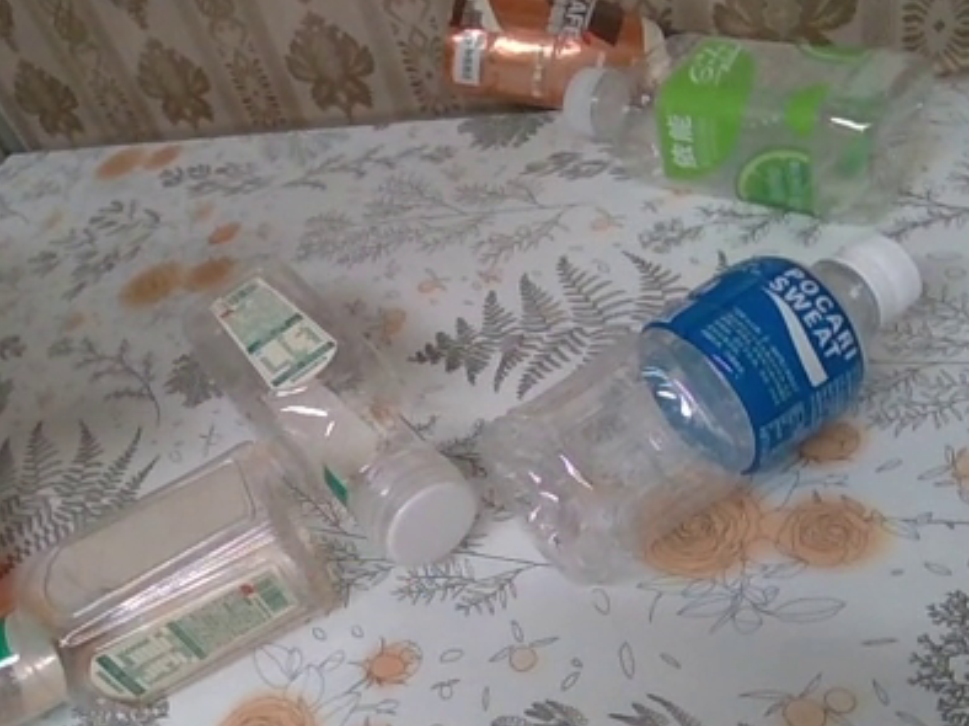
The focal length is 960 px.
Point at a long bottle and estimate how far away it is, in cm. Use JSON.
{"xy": [805, 129], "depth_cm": 38.1}
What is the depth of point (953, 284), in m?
0.367
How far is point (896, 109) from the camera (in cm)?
37.4
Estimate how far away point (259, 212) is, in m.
0.584
